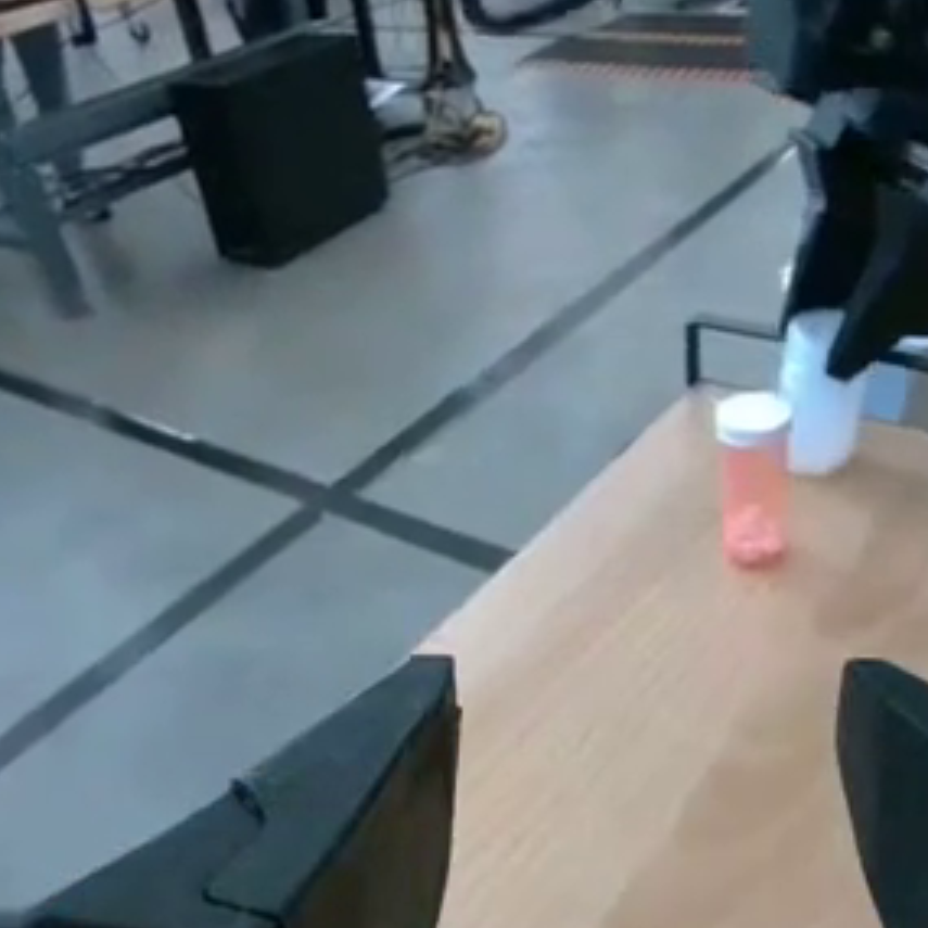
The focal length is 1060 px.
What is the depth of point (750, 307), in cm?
274.2
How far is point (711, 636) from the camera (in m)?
0.365
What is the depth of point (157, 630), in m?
1.943
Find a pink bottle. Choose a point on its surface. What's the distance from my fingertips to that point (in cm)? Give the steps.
Where the fingertips would meet: at (671, 711), depth ≈ 11.0 cm
Pink bottle: at (750, 418), depth ≈ 36.5 cm
Forward = object depth - fingertip depth = 36.5 - 11.0 = 25.5 cm
Right of the fingertips ≈ 5.1 cm
Down from the fingertips ≈ -5.6 cm
Total distance = √(forward² + right² + down²) = √(25.5² + 5.1² + (-5.6)²) = 26.6 cm
